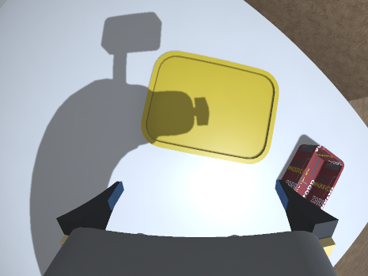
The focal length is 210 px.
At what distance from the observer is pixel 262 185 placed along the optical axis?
0.323 metres

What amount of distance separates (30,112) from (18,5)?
289 mm

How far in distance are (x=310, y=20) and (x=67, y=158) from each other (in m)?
0.824

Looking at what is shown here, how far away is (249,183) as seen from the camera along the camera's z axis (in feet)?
1.064

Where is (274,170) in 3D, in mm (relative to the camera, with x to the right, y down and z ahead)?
(145, 54, 322)

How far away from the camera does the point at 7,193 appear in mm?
345

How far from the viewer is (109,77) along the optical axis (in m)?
0.332

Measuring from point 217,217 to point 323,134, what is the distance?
0.766 ft

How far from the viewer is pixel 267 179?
32.3cm

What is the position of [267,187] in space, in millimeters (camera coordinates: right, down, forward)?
(135, 81, 323)

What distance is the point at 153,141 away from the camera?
1.045ft

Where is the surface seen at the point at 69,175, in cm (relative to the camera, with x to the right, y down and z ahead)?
(-20.3, 6.6, 33.7)

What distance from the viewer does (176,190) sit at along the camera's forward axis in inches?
12.95

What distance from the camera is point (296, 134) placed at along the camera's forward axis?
320mm

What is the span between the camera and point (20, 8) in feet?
1.121
